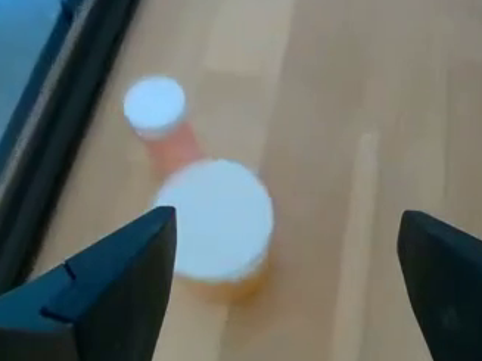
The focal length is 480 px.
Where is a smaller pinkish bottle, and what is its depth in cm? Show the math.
Position in the image: (155, 99)
Opposite edges: (139, 135), (186, 112)
Size in the image = √((186 - 139)² + (135 - 112)²) = 52 px
Actual size ≈ 2.2 cm
Distance from the camera = focal length · actual size / size in the image = 480 · 2.2 / 52 = 20.3 cm
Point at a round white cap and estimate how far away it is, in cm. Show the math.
Position in the image: (217, 195)
Opposite edges: (201, 163), (236, 280)
Size in the image = √((236 - 201)² + (280 - 163)²) = 122 px
Actual size ≈ 4.5 cm
Distance from the camera = focal length · actual size / size in the image = 480 · 4.5 / 122 = 17.7 cm
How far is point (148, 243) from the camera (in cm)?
8.3
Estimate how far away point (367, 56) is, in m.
0.278
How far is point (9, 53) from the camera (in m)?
1.388
